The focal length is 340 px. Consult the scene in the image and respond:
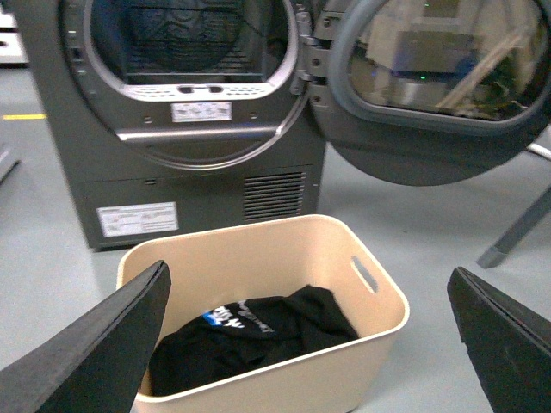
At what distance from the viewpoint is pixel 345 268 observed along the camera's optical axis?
58.8cm

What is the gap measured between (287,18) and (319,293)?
572mm

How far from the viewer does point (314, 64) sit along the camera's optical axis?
0.716 meters

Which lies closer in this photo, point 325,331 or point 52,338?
point 52,338

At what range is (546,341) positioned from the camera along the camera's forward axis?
6.9 cm

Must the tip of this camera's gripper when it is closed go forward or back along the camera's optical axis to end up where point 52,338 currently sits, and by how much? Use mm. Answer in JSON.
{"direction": "back", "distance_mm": 34}

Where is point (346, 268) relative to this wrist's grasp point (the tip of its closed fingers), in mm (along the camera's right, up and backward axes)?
(112, -80, -486)

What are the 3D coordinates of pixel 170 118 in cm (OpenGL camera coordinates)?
(-22.6, 20.2, -74.3)

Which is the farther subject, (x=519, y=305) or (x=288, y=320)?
(x=288, y=320)

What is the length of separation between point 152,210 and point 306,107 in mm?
440

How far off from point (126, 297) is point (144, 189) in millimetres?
770

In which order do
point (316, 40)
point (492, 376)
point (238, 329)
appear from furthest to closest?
point (316, 40) > point (238, 329) > point (492, 376)

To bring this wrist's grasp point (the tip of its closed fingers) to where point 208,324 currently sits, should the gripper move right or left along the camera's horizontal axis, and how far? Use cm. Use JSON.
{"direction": "left", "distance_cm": 12.4}

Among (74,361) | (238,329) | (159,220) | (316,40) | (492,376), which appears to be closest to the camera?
(74,361)

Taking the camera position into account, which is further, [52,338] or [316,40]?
[316,40]

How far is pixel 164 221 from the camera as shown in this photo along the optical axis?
848 mm

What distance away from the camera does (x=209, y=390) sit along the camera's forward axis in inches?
12.73

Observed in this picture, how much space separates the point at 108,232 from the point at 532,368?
2.899ft

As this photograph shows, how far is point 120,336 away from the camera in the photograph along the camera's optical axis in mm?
74

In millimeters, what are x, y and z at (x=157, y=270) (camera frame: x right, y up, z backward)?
(-32, -16, -93)

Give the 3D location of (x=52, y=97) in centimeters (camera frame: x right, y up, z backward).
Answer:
(-43.3, 22.2, -66.1)

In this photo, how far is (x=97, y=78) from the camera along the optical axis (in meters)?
0.672

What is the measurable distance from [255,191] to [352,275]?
0.380m

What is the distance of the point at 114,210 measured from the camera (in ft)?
2.634

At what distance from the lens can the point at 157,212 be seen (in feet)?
2.729

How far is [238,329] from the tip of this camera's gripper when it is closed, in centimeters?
51.7
